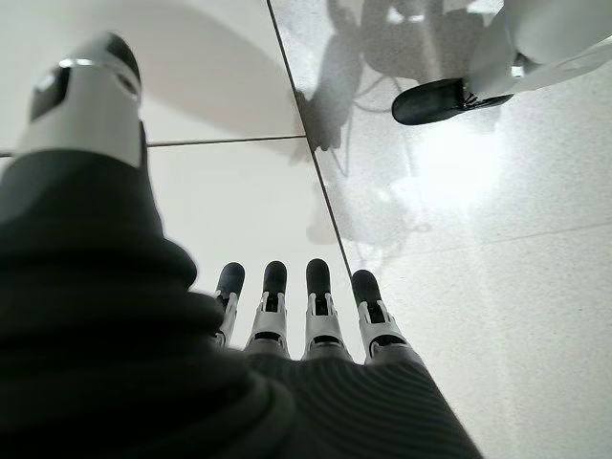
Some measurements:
**Give the depth of the spot at (194, 251) relative to the camera.
A. 226 mm
B. 415 mm**
A. 226 mm

**Give the depth of the spot at (325, 196) relative to the camera.
A. 321 mm
B. 607 mm**
B. 607 mm

**Give the depth of the spot at (521, 279) relative to the camera.
A. 127 mm
B. 561 mm
C. 267 mm**
B. 561 mm

**Give the depth of the spot at (251, 118) relative to the camera.
A. 648 mm
B. 204 mm
C. 115 mm
D. 364 mm**
D. 364 mm

**Give the depth of the spot at (196, 32) relative to the camera.
A. 164 mm
B. 298 mm**
B. 298 mm

**Give the depth of the spot at (456, 233) relative to the camera.
A. 573 mm
B. 856 mm**
A. 573 mm

